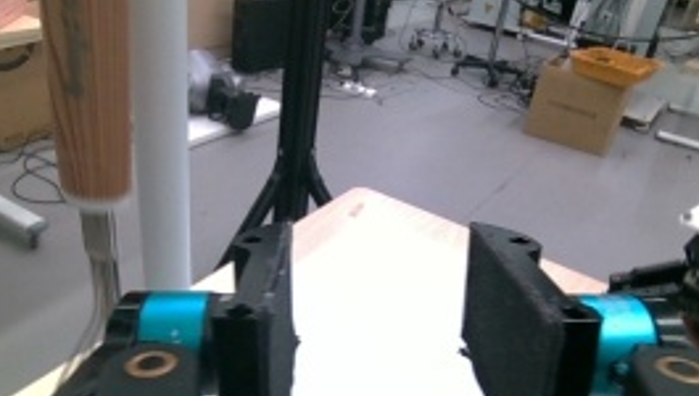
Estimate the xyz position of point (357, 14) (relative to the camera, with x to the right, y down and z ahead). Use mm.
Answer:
(48, -1204, 3891)

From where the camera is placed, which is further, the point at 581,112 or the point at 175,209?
the point at 581,112

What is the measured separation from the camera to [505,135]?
9.909ft

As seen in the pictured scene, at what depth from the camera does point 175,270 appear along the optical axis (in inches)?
8.62

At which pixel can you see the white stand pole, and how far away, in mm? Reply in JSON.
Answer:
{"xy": [159, 99], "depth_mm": 189}

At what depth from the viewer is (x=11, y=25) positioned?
4.609ft

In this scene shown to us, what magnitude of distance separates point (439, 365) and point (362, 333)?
8.2 centimetres

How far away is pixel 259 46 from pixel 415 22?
178.0 centimetres

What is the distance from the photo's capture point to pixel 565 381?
7.3 centimetres

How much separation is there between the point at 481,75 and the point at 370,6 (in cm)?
93.3

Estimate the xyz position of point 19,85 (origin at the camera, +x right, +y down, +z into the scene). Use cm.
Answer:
(-125.9, -42.7, 216.0)

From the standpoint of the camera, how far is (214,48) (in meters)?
3.431

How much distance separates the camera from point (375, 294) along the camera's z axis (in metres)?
0.637

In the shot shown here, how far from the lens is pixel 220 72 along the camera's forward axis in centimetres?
266.1

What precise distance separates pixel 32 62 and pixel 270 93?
1245mm

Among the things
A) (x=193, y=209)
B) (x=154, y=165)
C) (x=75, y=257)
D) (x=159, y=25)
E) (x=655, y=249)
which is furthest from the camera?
(x=655, y=249)

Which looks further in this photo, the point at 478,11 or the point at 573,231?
the point at 478,11

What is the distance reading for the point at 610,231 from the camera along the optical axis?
224.0 cm
